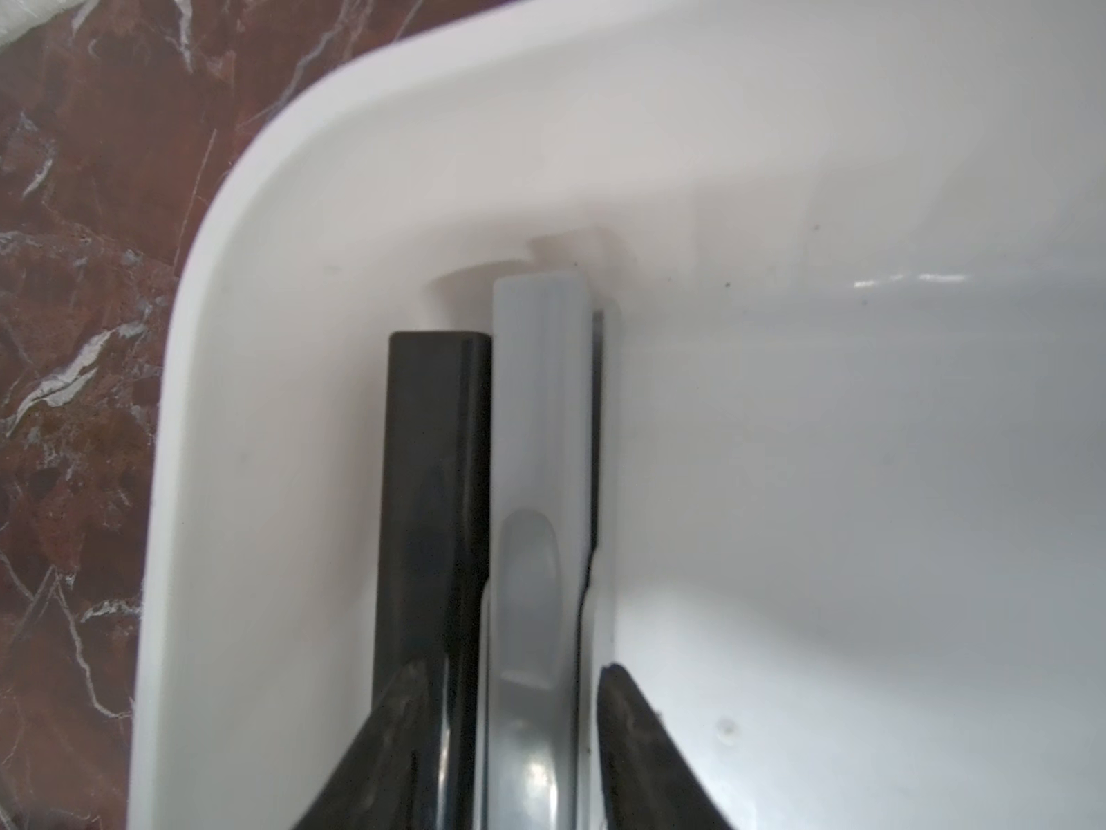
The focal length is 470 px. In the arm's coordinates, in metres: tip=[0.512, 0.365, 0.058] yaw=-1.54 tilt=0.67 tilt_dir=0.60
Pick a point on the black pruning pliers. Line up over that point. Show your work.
Black pruning pliers: at (433, 468)
Spot straight below the gripper: (518, 674)
Offset right in the image ≈ -0.021 m
Offset up in the image ≈ 0.041 m
Image right, in the arm's axes = (cos(yaw), sin(yaw)) = (cos(-1.54), sin(-1.54)) = (0.031, -1.000)
Image up, in the arm's axes = (-sin(yaw), cos(yaw)) = (1.000, 0.031)
Move = offset right × image right + offset up × image up = -0.021 × (0.031, -1.000) + 0.041 × (1.000, 0.031) = (0.040, 0.022) m
Goal = tip + move = (0.512, 0.365) + (0.040, 0.022) = (0.552, 0.387) m
Distance to move = √(0.040² + 0.022²) = 0.046 m
Lined up before moving (within 0.02 m)? 0.046 ≥ 0.02, so no
